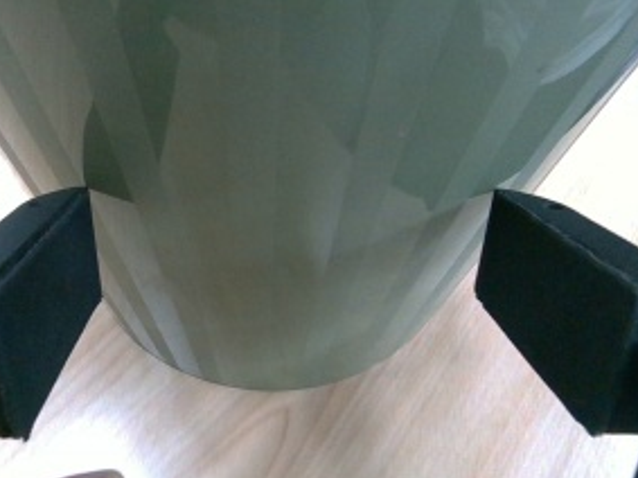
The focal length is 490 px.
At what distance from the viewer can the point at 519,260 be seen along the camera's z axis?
0.316ft

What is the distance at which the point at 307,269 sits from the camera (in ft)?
0.39

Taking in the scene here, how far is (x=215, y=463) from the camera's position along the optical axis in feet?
0.53

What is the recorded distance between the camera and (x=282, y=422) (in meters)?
0.17

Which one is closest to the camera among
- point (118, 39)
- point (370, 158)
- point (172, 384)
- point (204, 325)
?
point (118, 39)

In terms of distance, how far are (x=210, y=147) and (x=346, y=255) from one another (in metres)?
0.04

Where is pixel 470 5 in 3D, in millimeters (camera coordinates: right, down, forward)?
(22, -34, 73)

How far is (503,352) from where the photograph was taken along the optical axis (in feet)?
0.64

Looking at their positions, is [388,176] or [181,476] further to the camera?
[181,476]

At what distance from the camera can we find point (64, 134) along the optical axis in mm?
90

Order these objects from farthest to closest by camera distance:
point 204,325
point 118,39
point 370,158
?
1. point 204,325
2. point 370,158
3. point 118,39

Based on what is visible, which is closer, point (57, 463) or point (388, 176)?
point (388, 176)

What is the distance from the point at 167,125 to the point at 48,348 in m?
0.04

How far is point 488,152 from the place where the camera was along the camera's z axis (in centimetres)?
10.4

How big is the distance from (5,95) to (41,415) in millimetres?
122

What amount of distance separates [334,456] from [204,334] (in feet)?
0.21

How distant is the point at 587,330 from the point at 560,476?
116 mm

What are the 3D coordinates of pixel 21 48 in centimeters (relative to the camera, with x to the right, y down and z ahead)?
(-5.0, -3.2, 7.5)

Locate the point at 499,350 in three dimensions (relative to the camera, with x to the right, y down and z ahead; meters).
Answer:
(0.068, 0.043, 0.197)

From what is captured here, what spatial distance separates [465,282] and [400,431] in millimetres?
71

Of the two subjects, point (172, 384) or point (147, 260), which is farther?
point (172, 384)

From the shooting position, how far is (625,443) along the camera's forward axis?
0.18 meters

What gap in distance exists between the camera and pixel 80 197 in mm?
88
